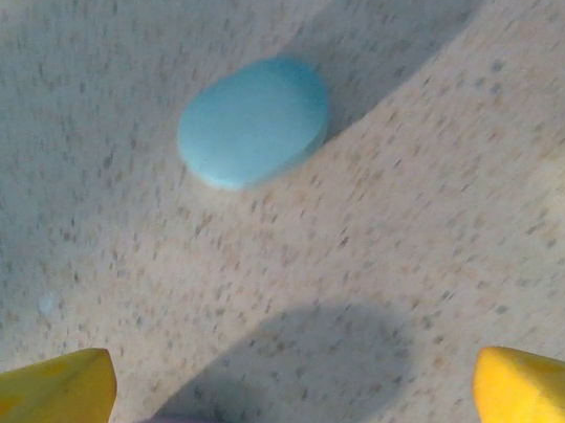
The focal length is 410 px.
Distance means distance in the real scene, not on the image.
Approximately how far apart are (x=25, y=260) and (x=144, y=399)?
85 mm

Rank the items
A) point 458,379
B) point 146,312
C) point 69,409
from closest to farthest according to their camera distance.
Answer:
point 69,409 → point 458,379 → point 146,312

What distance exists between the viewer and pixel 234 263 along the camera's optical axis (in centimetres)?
17.3

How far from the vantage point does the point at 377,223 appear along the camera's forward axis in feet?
0.541

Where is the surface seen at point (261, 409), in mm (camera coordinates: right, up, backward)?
(-9, -81, -165)

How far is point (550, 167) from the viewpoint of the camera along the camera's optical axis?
6.15 inches

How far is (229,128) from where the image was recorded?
152 millimetres

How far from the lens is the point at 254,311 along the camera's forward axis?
17.0 cm

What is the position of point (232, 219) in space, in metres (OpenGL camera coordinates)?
(-0.021, -0.003, -0.175)

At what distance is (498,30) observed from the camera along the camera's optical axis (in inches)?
6.49

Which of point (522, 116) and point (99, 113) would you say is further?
point (99, 113)

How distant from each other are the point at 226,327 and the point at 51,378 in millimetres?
99

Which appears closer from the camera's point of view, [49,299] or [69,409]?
[69,409]

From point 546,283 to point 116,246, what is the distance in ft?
0.580

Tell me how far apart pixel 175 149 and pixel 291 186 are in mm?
55

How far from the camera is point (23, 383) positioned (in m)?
0.073

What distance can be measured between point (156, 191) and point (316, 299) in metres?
0.084

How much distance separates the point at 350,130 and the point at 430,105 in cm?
3.3

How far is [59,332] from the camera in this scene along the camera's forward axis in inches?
7.22

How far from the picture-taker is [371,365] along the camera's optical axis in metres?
0.160

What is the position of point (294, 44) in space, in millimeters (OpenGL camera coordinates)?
(5, 72, -179)

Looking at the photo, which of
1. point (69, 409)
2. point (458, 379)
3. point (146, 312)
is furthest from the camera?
point (146, 312)

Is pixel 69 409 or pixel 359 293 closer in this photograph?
pixel 69 409
